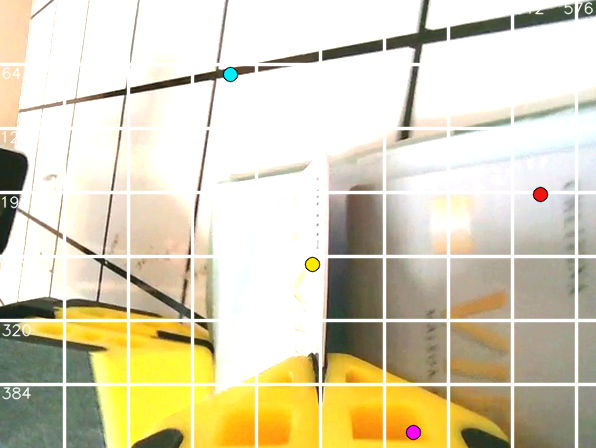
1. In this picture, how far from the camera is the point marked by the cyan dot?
About 7.0 inches from the camera.
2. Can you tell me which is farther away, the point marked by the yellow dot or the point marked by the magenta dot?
It would be the point marked by the yellow dot.
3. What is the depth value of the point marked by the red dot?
The point marked by the red dot sits about 3.4 inches away.
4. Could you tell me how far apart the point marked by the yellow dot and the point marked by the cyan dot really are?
Straight line: 4.1 inches.
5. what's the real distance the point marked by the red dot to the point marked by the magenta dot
Best guess: 2.0 inches.
